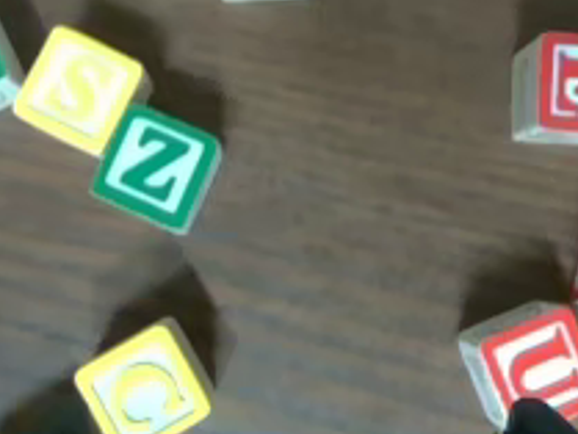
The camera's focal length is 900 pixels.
point (457, 9) camera depth:
30.0cm.
point (112, 70) depth:
26.4cm.
point (255, 217) depth value:
29.4cm.
point (208, 396) depth from viewpoint:
26.4cm.
